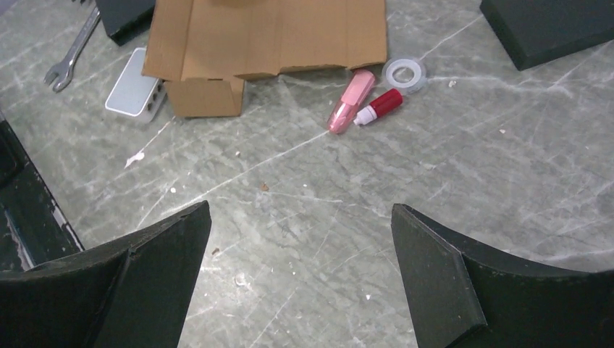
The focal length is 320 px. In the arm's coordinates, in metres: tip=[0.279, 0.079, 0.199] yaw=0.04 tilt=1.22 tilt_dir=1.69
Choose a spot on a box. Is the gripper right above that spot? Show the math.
Box: pixel (224, 43)
Going straight down, the gripper lands at: (348, 251)
Gap right in the picture ≈ -0.165 m
Gap up in the picture ≈ 0.294 m
Picture right, in the arm's axes = (cos(yaw), sin(yaw)) = (cos(0.04), sin(0.04)) = (0.999, 0.040)
Picture up, in the arm's axes = (-sin(yaw), cos(yaw)) = (-0.040, 0.999)
Move = gap right × picture right + gap up × picture up = -0.165 × (0.999, 0.040) + 0.294 × (-0.040, 0.999) = (-0.177, 0.287) m
New position = tip + move = (0.279, 0.079) + (-0.177, 0.287) = (0.102, 0.366) m
Distance to move = √((-0.177)² + 0.287²) = 0.337 m
Lined up (within 0.02 m)? 0.337 ≥ 0.02, so no
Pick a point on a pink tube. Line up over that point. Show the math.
Pink tube: pixel (363, 80)
Going straight down, the gripper lands at: (348, 251)
Gap right in the picture ≈ 0.027 m
Gap up in the picture ≈ 0.195 m
Picture right, in the arm's axes = (cos(yaw), sin(yaw)) = (cos(0.04), sin(0.04)) = (0.999, 0.040)
Picture up, in the arm's axes = (-sin(yaw), cos(yaw)) = (-0.040, 0.999)
Move = gap right × picture right + gap up × picture up = 0.027 × (0.999, 0.040) + 0.195 × (-0.040, 0.999) = (0.019, 0.196) m
New position = tip + move = (0.279, 0.079) + (0.019, 0.196) = (0.298, 0.275) m
Distance to move = √(0.019² + 0.196²) = 0.197 m
Lined up already (within 0.02 m)? 0.197 ≥ 0.02, so no
